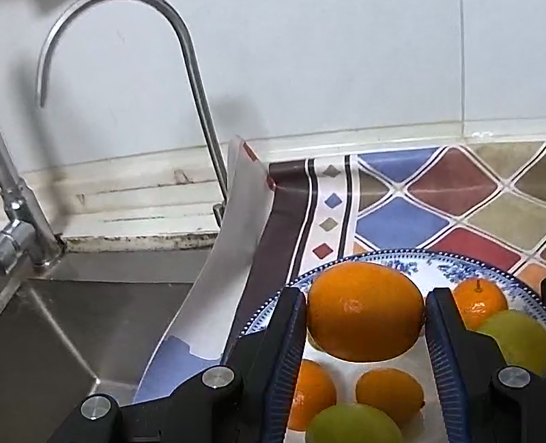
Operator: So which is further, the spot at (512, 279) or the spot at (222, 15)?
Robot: The spot at (222, 15)
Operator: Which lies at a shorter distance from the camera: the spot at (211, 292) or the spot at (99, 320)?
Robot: The spot at (211, 292)
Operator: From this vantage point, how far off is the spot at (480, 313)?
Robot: 227 mm
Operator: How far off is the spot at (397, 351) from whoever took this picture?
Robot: 110 mm
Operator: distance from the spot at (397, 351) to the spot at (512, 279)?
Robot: 200 mm
